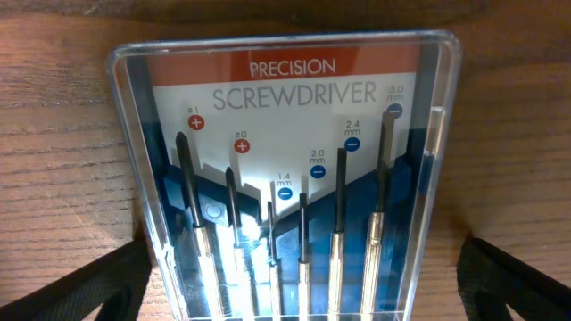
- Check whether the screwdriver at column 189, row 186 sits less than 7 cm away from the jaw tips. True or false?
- True
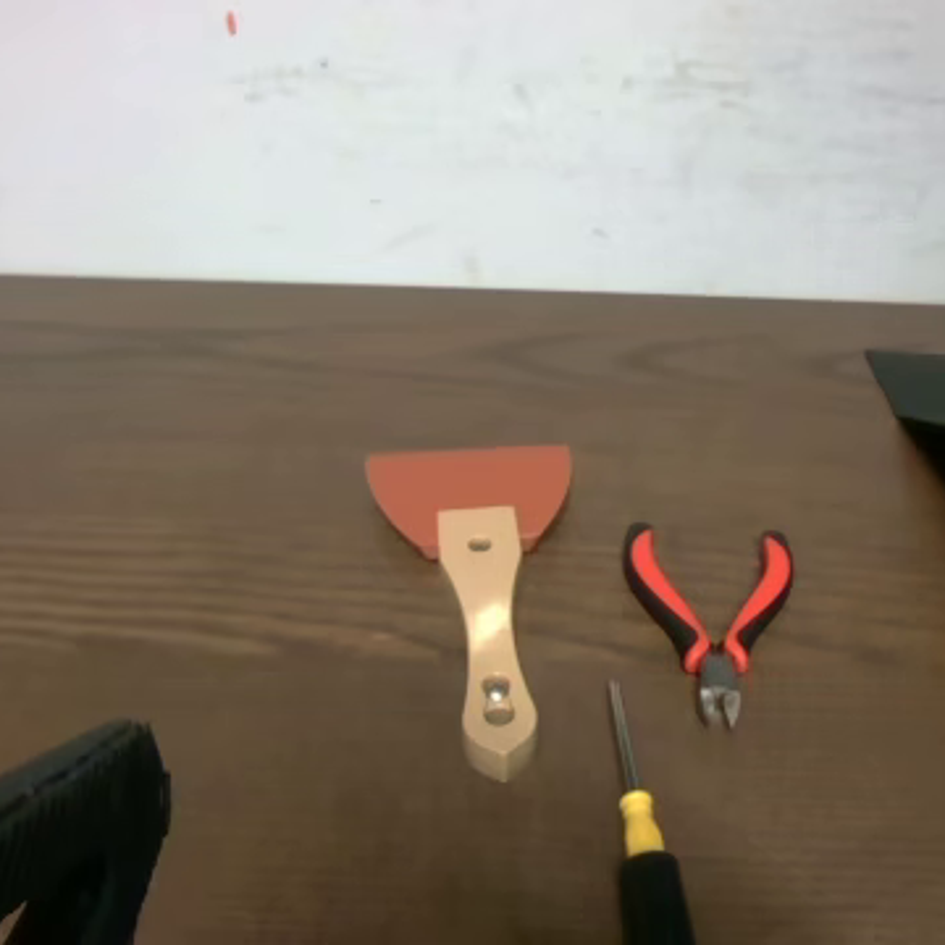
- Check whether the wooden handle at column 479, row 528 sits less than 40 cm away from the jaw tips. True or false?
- True
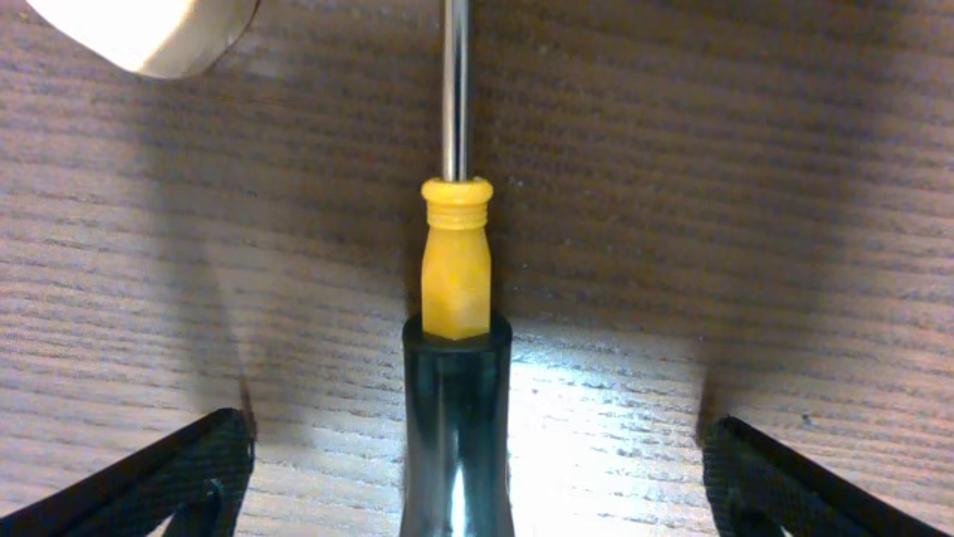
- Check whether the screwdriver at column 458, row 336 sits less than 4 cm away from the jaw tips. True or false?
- True
